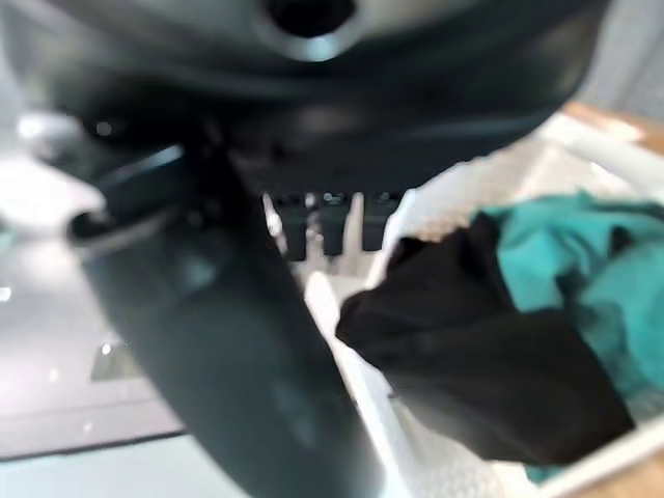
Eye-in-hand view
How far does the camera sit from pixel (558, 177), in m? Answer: 0.286 m
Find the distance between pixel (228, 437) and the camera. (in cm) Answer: 7.3 cm
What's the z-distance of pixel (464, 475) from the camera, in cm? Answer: 36.1 cm
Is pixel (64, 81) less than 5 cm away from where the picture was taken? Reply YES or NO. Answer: NO
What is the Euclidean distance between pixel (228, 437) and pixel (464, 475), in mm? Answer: 399 mm
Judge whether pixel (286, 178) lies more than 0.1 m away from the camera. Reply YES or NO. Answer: NO
